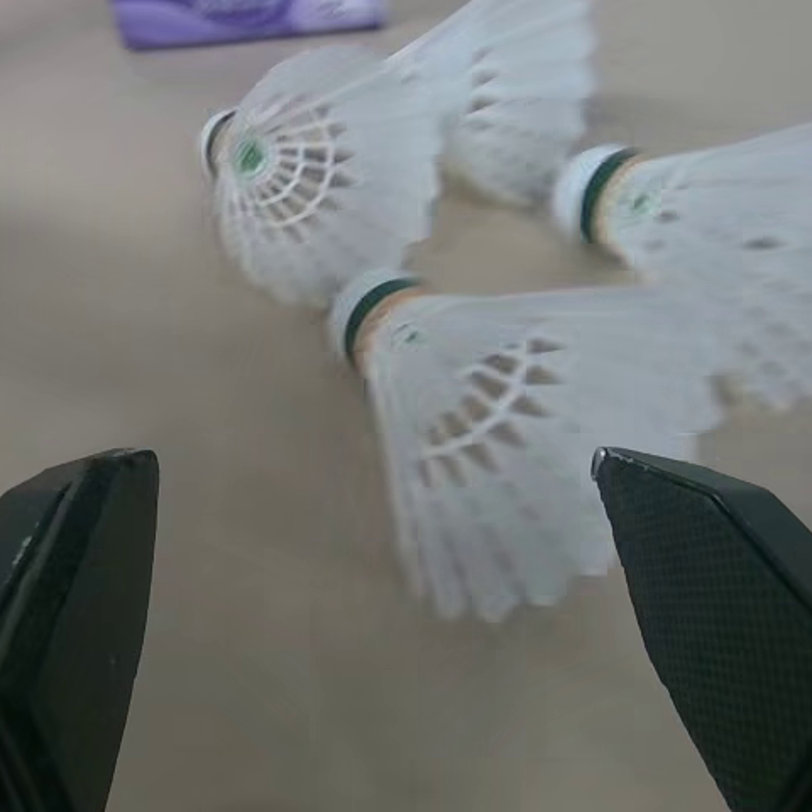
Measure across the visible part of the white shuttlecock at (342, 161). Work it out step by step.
Physical size ~ 6.4 cm
Edge pixels: (220, 231), (430, 112)
Apparent size = sqrt((430 - 220)**2 + (231 - 112)**2) = 241 px
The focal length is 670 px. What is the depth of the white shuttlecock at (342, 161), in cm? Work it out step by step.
Distance from the camera = focal length * physical size / apparent size = 670 * 6.4 / 241 = 17.8 cm
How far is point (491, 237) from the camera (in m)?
0.19
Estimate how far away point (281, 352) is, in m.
0.17
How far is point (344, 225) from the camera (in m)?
0.18
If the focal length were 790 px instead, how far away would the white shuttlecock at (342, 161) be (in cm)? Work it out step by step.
Distance from the camera = focal length * physical size / apparent size = 790 * 6.4 / 241 = 21.0 cm
